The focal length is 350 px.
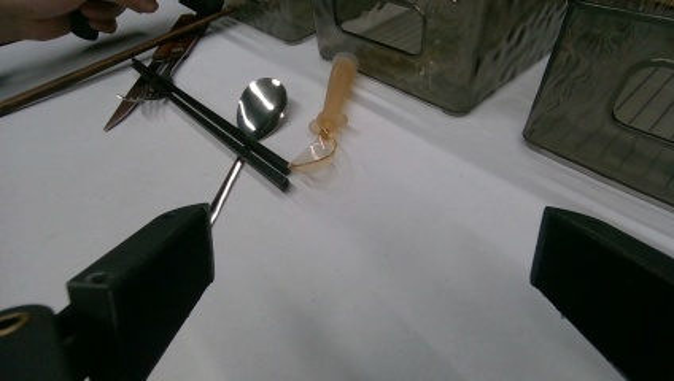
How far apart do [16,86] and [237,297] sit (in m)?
0.365

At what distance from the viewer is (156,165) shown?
0.228 metres

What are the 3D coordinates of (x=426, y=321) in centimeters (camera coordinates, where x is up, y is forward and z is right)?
(-5.3, 13.9, 3.6)

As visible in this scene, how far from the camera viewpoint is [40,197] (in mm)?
222

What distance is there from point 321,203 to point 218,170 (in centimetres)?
7.5

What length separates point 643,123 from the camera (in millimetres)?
195

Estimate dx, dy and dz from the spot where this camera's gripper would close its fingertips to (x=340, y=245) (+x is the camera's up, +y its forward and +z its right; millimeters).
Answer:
(-20, 57, -7)

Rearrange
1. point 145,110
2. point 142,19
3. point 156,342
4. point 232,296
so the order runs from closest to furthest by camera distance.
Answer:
1. point 156,342
2. point 232,296
3. point 145,110
4. point 142,19

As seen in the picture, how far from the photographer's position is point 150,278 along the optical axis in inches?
2.52

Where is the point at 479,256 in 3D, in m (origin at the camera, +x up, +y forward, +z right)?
(-0.030, 0.156, 0.065)

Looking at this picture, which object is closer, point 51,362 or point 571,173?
point 51,362

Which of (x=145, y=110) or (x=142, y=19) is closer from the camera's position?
(x=145, y=110)

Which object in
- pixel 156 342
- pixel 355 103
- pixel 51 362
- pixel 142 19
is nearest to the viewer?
pixel 51 362

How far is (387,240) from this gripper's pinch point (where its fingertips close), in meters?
0.060

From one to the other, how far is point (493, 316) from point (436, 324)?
23 mm

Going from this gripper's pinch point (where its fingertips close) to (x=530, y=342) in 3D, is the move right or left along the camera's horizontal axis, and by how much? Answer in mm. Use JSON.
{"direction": "right", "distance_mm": 64}

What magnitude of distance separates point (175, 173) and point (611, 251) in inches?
8.66

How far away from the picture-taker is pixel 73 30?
34.8cm

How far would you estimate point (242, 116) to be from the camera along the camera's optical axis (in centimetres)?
23.4

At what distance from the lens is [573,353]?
12.5 cm

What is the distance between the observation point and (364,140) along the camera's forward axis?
221 millimetres

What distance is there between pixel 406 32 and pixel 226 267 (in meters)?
0.253

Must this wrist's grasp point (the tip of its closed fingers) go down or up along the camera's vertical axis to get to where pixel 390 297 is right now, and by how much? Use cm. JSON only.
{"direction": "down", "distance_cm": 3.9}

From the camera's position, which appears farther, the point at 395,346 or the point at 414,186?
the point at 414,186

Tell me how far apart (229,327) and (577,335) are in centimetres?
13.7

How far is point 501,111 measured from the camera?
22.4 cm

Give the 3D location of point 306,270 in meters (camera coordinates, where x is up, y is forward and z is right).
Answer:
(-0.037, 0.162, -0.014)
